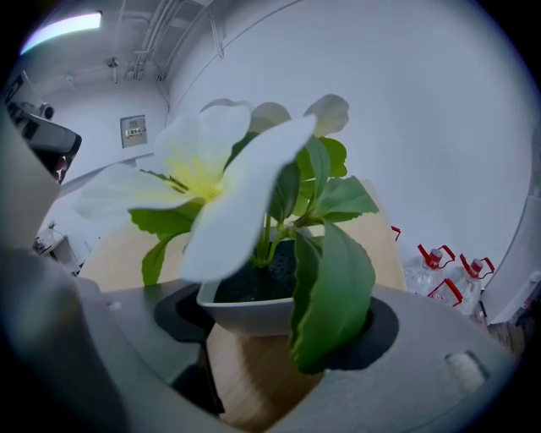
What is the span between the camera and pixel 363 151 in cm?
51.3

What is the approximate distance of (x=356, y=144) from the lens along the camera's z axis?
0.518m

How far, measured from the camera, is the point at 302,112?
23.57 inches

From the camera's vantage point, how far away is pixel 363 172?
1.792ft

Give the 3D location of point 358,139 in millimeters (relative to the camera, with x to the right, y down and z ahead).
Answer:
(430, -369, 500)

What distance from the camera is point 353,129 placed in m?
0.497

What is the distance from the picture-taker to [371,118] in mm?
424

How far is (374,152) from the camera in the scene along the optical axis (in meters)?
0.483

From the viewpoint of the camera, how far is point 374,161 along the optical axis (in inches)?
19.55

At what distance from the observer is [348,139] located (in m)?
0.531
